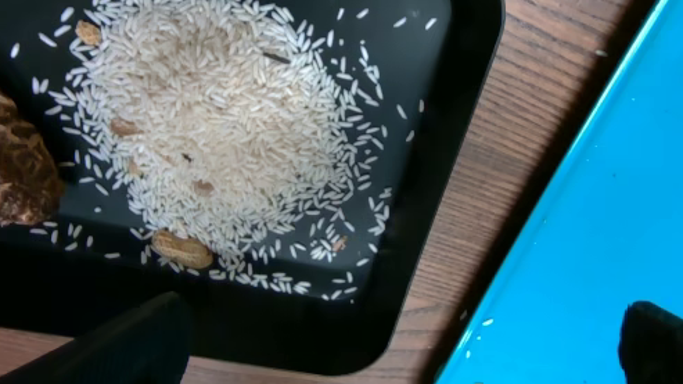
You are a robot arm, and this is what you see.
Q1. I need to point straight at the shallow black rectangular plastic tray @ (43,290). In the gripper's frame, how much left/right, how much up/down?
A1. left 16.1 centimeters; down 6.8 centimeters

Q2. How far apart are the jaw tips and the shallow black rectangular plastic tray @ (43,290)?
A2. 19.3 centimeters

